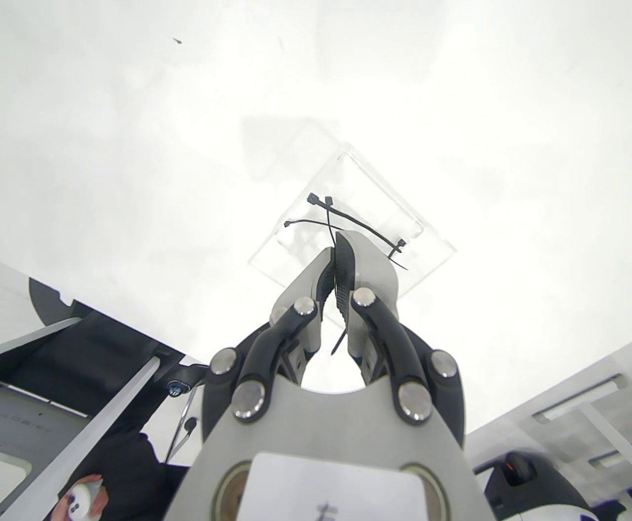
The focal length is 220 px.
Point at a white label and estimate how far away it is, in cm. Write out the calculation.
Pixel: (326, 485)
Edges: (245, 486), (424, 486)
Apparent size = 424 − 245 = 179 px
True size ≈ 3.5 cm
Depth = focal length × true size / apparent size = 220 × 3.5 / 179 = 4.3 cm
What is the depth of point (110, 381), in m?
0.490
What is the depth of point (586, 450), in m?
1.461
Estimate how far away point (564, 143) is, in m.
0.147
